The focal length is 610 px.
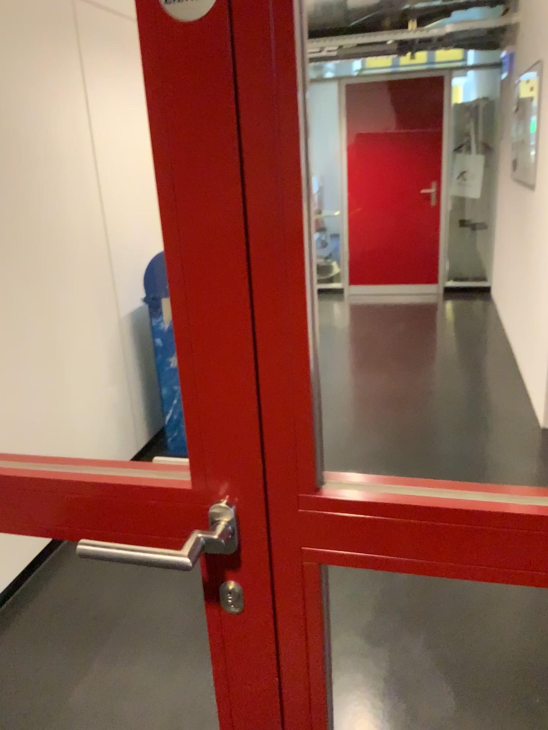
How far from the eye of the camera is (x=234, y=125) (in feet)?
1.89

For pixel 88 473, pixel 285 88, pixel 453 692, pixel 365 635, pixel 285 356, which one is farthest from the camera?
pixel 365 635

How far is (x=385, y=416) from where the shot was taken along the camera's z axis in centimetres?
158

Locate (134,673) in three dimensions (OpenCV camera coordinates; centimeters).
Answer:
(-43, 95, 187)

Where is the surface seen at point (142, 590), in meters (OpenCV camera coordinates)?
(-0.48, 0.83, 2.22)

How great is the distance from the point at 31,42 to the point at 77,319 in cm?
105

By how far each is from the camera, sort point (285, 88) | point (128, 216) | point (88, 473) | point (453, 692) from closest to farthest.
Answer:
point (285, 88) → point (88, 473) → point (453, 692) → point (128, 216)

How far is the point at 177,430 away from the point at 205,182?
108 inches

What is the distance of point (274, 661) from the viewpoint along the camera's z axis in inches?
30.7

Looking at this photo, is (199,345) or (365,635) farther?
(365,635)

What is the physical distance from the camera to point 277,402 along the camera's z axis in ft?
2.17

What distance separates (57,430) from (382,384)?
149 centimetres

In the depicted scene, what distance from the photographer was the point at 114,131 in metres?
2.85

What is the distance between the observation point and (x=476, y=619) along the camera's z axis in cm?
201

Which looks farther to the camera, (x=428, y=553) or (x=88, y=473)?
(x=88, y=473)

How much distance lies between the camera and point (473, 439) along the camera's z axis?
152 cm

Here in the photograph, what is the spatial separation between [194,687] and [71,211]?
6.07 feet

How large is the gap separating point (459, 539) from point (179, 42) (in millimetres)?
576

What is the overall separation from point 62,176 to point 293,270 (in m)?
2.17

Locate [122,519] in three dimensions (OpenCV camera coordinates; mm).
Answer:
(-191, 196, 767)

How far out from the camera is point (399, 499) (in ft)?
2.25

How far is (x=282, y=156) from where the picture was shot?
0.58m

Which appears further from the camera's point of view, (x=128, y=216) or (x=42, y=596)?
(x=128, y=216)
